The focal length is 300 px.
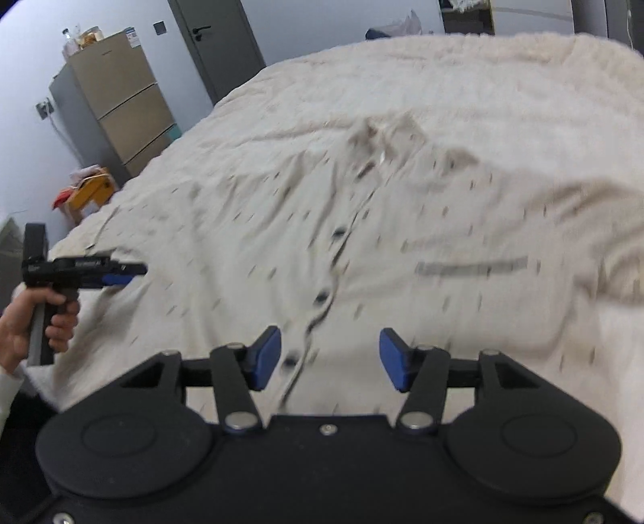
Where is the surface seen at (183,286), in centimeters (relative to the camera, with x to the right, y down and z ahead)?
(-19.0, 2.8, 35.2)

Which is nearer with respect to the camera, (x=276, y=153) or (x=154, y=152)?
(x=276, y=153)

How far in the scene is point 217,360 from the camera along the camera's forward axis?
0.085 m

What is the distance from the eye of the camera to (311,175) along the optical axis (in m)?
0.414

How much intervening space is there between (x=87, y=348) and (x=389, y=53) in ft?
4.118

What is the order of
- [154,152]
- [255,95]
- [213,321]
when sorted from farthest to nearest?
[154,152] > [255,95] > [213,321]

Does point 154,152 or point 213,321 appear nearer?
point 213,321

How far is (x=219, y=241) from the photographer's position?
39.9 centimetres

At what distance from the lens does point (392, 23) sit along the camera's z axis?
163.9cm

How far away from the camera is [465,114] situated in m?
0.475

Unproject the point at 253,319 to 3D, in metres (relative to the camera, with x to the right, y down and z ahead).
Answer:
(-0.078, 0.054, 0.292)

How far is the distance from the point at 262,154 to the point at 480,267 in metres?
0.459

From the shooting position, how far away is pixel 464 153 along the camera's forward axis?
34.6 cm

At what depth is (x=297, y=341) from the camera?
263 millimetres

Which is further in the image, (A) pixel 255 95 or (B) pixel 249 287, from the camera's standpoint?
(A) pixel 255 95

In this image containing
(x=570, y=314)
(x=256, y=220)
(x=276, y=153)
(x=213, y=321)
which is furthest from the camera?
(x=276, y=153)

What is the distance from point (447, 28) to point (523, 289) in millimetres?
2038

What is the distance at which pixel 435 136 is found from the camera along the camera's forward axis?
17.25 inches

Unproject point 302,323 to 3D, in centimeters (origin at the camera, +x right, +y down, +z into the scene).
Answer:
(-2.6, 5.4, 27.5)

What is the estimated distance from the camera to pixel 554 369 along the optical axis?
0.177m

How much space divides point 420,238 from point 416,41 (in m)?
1.109

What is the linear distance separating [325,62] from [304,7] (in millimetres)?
1517

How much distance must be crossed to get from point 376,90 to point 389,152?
0.404 m
